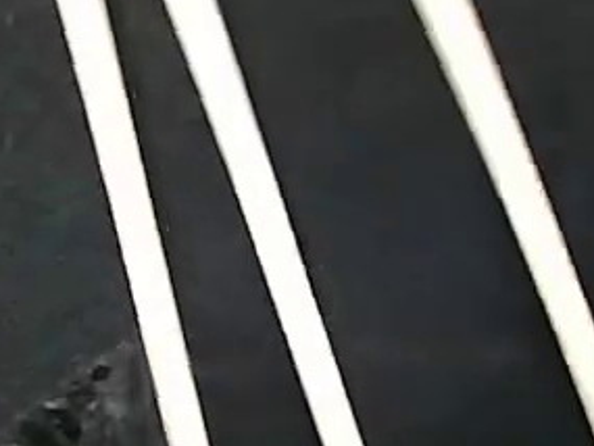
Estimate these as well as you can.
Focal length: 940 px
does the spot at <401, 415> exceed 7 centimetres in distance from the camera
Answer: yes
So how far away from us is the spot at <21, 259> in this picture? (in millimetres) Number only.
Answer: 135
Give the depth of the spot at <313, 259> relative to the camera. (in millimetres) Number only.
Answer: 140
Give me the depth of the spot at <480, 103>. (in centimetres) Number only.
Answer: 13.7
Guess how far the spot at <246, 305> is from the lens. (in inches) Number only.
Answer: 5.5
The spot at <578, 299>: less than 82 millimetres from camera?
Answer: no
